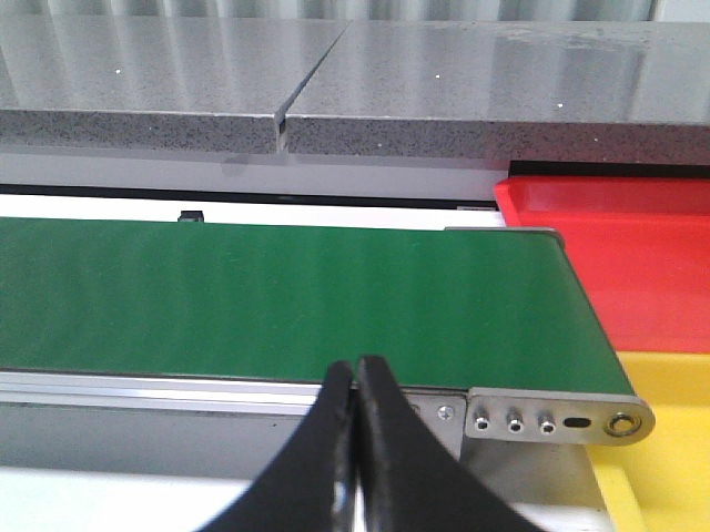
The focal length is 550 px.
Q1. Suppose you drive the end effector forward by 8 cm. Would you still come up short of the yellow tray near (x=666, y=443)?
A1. Yes

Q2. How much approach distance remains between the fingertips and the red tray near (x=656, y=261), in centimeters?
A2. 34 cm ahead.

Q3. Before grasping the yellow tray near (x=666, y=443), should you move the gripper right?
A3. Yes

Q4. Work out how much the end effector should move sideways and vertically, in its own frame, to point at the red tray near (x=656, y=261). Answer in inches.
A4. Shift 10 in to the right and 4 in down.

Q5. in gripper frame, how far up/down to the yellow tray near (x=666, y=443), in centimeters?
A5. It's 13 cm down in the gripper's frame.

